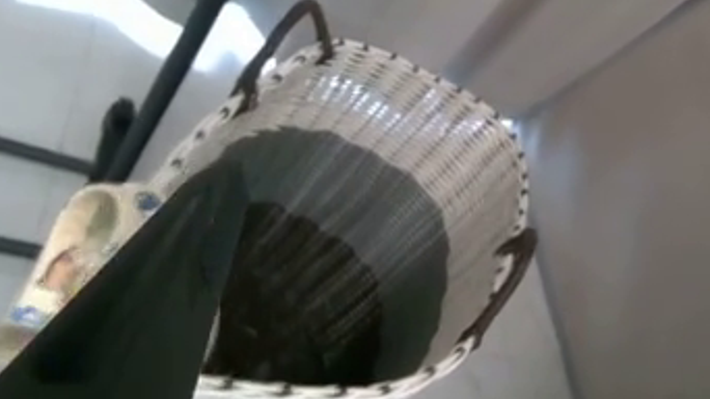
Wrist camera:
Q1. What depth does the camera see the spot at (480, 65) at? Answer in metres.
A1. 1.43 metres

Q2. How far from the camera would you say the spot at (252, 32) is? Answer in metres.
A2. 1.24 metres

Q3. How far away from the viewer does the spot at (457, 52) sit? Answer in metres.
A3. 1.37 metres

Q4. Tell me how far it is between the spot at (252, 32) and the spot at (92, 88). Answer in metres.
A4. 0.31 metres

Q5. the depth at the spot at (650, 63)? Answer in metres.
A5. 1.33 metres

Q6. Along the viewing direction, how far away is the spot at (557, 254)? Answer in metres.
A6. 1.42 metres

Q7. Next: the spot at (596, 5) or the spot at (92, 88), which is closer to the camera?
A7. the spot at (92, 88)

